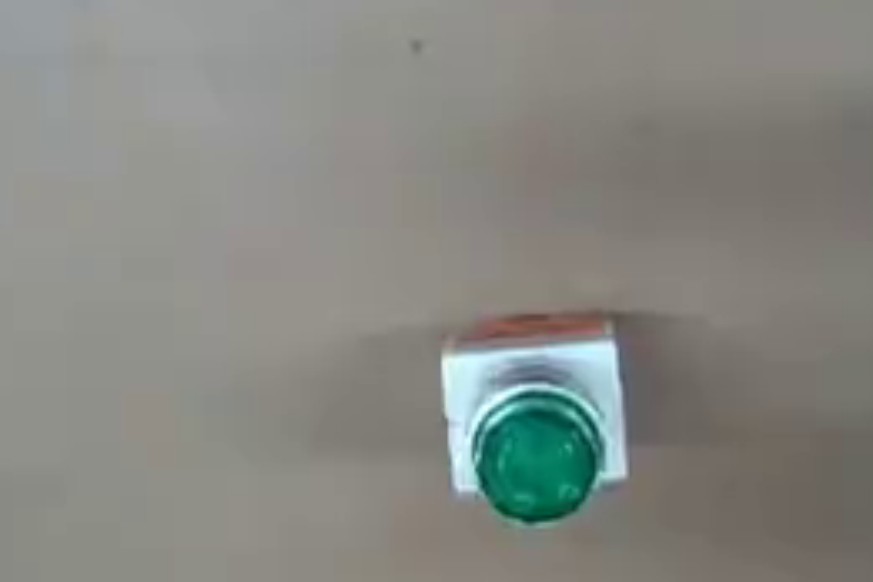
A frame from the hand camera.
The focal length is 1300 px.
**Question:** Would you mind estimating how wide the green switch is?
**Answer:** Looks like 2.3 centimeters.

